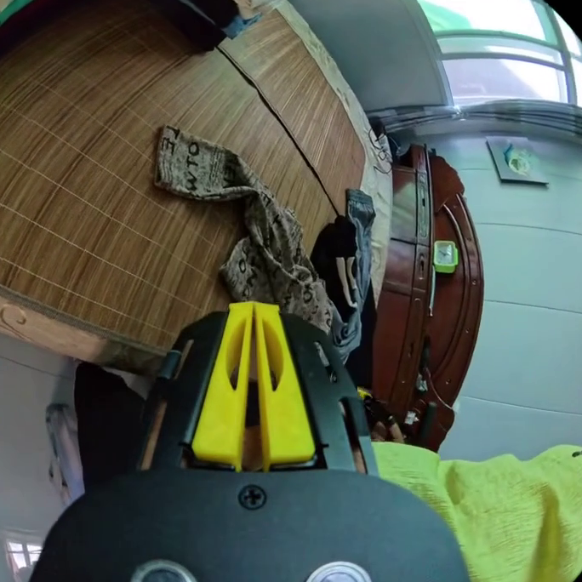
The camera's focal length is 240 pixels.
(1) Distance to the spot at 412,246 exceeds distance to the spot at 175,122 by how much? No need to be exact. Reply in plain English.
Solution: Depth-wise, the spot at 412,246 exceeds the spot at 175,122 by 1030 millimeters.
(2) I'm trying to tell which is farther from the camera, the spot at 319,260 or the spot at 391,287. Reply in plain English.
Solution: Of the spot at 319,260 and the spot at 391,287, the camera is farther from the spot at 391,287.
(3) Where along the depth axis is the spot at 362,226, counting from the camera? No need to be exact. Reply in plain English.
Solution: From where the picture was taken, the spot at 362,226 is about 1183 millimeters away.
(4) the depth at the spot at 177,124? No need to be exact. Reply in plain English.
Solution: The spot at 177,124 is at a depth of 399 millimeters.
